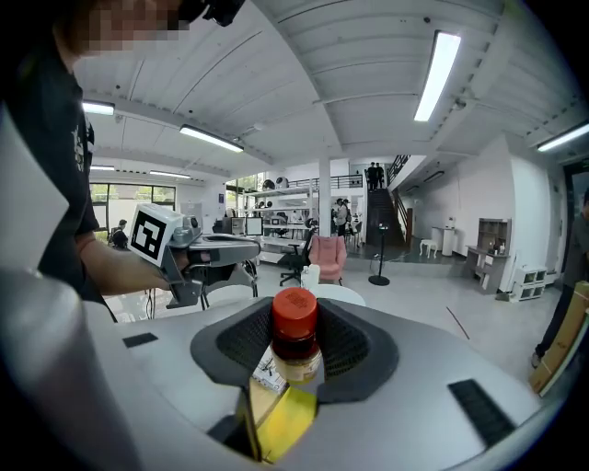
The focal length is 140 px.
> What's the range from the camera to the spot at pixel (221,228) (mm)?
3700 millimetres
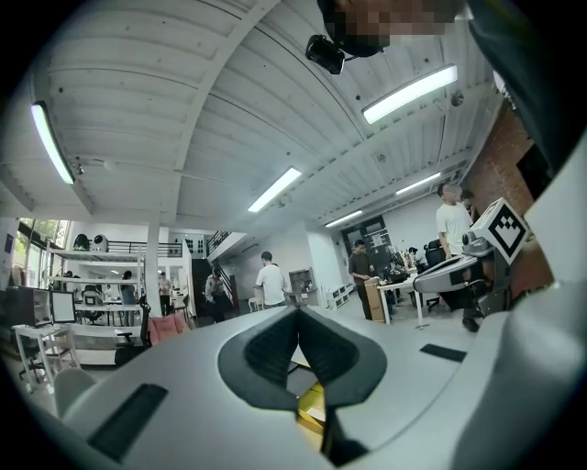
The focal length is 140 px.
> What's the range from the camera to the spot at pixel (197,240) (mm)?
6183 millimetres
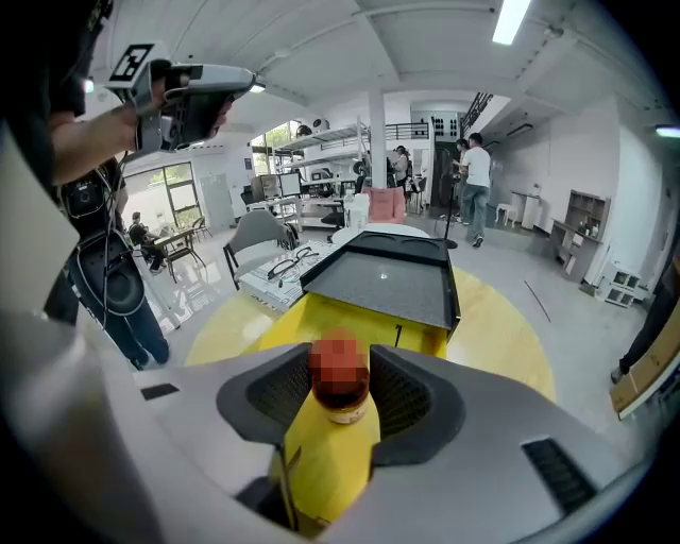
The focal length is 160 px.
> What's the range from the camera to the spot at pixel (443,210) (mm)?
3364 millimetres
